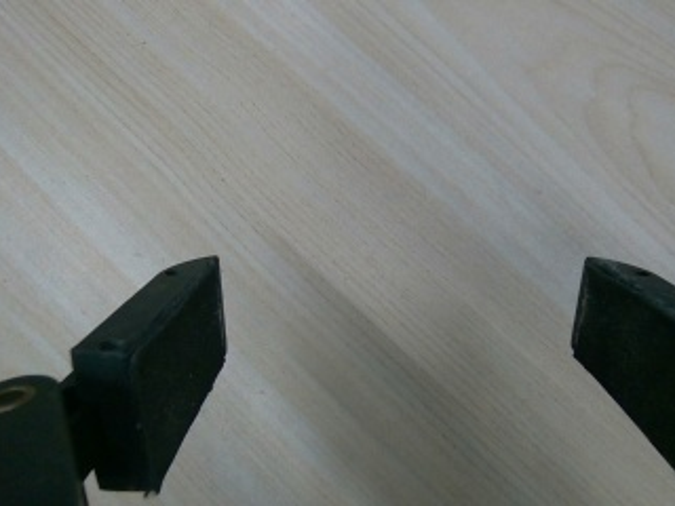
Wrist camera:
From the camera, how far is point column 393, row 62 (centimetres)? Depth: 14.5 centimetres.
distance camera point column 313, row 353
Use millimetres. 132 millimetres, roughly.
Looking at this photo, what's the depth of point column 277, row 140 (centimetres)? I'd estimate 14.3 centimetres.
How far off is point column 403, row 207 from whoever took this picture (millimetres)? I'd say 137 millimetres.
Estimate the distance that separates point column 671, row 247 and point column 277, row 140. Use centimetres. That's roughly 12.4 centimetres.
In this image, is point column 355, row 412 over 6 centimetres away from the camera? yes
